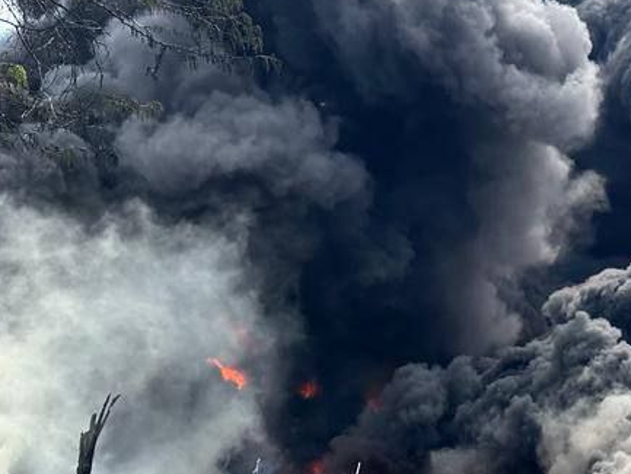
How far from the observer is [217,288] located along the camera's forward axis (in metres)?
53.7

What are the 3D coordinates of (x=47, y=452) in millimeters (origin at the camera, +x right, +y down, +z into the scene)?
(-10358, 8536, 41680)

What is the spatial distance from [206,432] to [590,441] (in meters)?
20.5

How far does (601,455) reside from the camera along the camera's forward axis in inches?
1699

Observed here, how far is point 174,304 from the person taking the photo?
5159cm

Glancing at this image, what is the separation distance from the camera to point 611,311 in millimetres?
54984

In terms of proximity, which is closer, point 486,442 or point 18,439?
point 18,439

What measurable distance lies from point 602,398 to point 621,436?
13.7ft

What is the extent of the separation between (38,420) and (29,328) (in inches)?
218

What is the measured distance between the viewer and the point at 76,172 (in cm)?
5072

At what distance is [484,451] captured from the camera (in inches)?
2050

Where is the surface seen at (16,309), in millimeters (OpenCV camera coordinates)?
(-12736, 3214, 46384)

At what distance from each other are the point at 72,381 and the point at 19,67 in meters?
37.0

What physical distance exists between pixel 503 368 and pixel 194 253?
1868 cm

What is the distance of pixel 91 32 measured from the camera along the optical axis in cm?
1181

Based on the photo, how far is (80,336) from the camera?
153 feet

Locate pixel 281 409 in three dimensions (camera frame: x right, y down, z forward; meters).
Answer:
(-1.85, 10.22, 60.56)

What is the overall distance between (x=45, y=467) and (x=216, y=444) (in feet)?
44.5

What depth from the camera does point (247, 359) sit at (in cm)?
5621
